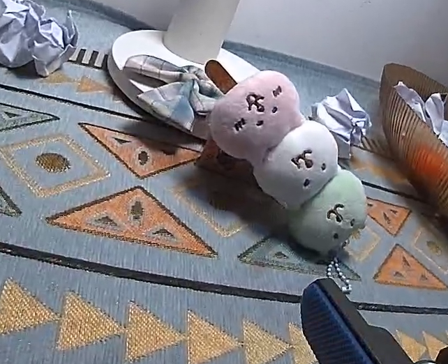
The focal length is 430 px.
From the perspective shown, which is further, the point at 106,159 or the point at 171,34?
the point at 171,34

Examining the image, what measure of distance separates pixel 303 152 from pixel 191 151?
0.083m

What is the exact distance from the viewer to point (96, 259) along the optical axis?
185mm

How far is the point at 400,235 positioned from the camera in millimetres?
319

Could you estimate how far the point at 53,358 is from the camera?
0.141 metres

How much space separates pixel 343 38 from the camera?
0.451 metres

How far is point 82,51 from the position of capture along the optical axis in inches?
12.88

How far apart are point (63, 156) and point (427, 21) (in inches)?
17.37

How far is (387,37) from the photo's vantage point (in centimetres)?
45.7

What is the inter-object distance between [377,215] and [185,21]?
0.220 meters

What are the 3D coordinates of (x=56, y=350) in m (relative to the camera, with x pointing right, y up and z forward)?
(-0.060, -0.065, 0.144)

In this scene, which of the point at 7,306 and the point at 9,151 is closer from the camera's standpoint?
the point at 7,306

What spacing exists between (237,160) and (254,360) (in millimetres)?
128

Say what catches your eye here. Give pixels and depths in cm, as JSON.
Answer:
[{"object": "checked bow", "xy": [174, 91], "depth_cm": 27.3}, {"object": "ribbed amber bowl", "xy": [446, 178], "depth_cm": 31.4}]

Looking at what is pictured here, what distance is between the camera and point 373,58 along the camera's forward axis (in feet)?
1.548

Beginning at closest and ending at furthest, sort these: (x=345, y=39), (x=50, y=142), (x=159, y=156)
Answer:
(x=50, y=142), (x=159, y=156), (x=345, y=39)

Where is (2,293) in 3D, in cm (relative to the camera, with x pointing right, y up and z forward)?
(-8.6, -4.6, 15.0)

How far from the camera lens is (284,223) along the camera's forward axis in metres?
0.266
